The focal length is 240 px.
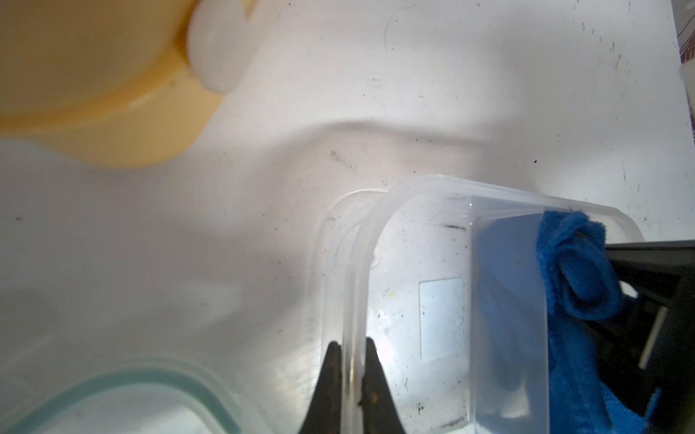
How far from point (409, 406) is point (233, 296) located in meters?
0.11

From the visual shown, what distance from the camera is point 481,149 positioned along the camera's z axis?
0.572 feet

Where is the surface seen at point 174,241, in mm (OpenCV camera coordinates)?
(-72, 11, 102)

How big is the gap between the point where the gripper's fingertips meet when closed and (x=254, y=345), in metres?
0.05

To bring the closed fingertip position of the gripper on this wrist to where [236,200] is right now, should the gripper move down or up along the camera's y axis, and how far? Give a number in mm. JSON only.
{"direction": "up", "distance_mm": 55}

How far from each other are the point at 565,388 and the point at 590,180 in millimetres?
204

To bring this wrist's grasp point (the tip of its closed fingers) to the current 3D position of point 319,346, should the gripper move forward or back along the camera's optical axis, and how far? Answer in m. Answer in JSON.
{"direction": "forward", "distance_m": 0.028}

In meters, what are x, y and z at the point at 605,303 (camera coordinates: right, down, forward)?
(0.117, 0.039, 0.109)

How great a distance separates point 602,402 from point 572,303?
0.04 m

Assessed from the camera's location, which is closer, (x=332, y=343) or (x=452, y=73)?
(x=332, y=343)

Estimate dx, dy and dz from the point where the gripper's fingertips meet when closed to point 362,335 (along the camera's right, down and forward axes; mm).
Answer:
(8, 8, 29)

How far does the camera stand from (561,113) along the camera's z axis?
0.22m

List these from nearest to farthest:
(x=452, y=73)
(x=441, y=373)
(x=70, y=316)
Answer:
(x=70, y=316)
(x=441, y=373)
(x=452, y=73)

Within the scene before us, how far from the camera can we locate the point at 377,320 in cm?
12.9

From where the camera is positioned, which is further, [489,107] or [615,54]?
[615,54]

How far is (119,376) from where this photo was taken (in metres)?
0.09

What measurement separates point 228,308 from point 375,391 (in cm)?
7.3

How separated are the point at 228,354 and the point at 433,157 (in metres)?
0.15

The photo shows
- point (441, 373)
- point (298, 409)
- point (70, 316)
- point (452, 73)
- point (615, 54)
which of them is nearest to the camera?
point (70, 316)

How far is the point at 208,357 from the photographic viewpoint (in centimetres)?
10.4

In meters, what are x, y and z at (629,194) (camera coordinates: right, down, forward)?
(0.306, -0.018, 0.262)

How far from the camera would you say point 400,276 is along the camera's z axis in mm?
136

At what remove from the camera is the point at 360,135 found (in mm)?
137

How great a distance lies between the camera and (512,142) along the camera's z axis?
0.19 metres

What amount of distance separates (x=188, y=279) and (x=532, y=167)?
245 mm

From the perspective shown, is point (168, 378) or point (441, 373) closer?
point (168, 378)

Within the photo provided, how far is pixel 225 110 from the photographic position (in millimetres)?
110
